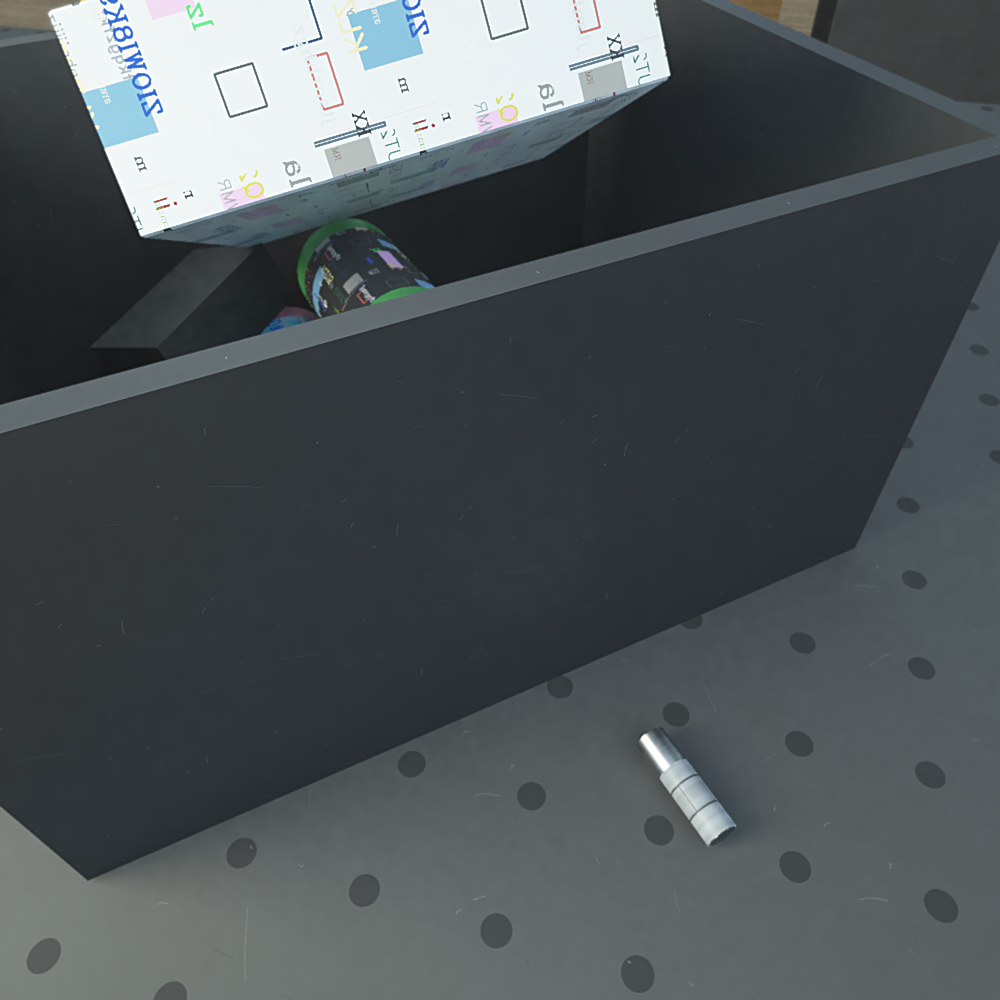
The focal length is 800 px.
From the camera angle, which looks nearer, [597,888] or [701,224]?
[701,224]

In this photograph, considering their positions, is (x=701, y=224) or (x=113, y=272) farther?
(x=113, y=272)

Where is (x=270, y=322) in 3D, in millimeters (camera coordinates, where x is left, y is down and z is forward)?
(124, -96, 433)

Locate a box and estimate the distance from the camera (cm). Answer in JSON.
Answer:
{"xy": [339, 99], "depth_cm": 23.9}

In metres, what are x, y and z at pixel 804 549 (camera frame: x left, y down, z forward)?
(-0.156, 0.025, 0.412)

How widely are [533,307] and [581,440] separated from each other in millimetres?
62

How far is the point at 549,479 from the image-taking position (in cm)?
28.4

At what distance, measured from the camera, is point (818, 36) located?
309.4cm

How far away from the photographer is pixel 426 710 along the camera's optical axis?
0.35m

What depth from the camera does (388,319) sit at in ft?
0.70

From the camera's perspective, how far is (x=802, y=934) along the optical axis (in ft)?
1.01

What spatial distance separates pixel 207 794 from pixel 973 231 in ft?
1.20

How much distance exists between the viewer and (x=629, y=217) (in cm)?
51.7

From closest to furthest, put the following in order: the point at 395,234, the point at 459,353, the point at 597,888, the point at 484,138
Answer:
1. the point at 459,353
2. the point at 484,138
3. the point at 597,888
4. the point at 395,234

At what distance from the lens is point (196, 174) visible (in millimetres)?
239

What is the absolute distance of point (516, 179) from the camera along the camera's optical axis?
0.53 m

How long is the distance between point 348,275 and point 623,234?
222 mm

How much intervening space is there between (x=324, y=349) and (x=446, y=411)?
0.05 m
